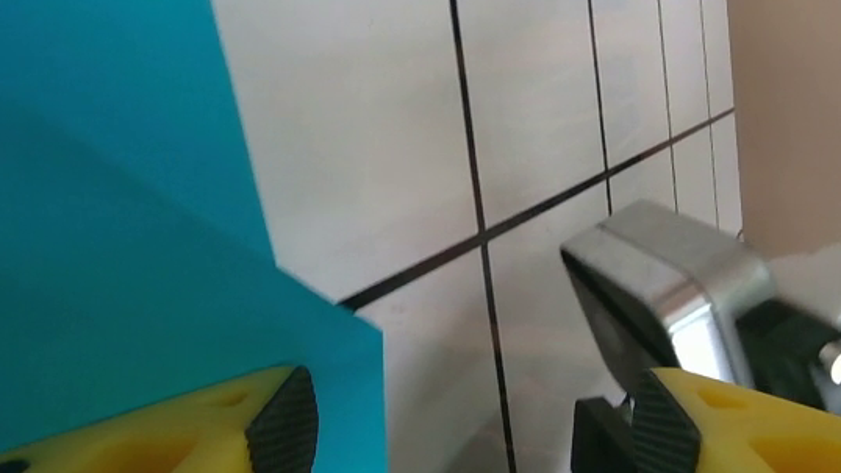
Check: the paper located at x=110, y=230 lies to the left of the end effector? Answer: yes
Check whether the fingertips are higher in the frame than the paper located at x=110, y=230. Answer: No.
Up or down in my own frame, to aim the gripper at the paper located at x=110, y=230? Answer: Move the gripper up.
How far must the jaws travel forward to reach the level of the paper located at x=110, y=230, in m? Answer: The paper located at x=110, y=230: 0.006 meters.
